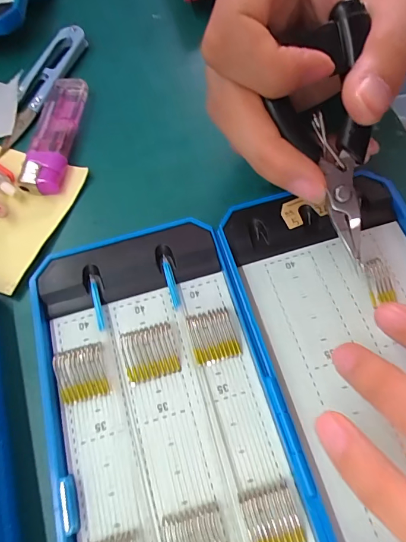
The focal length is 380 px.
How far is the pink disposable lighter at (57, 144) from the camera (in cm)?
21.6
